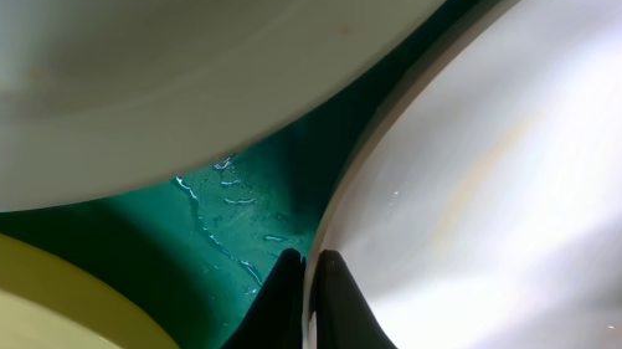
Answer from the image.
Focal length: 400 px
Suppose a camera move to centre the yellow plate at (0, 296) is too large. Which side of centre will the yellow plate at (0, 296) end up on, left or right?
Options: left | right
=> right
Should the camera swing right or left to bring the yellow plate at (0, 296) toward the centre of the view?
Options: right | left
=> left
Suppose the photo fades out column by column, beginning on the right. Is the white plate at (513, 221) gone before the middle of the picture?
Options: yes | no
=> yes
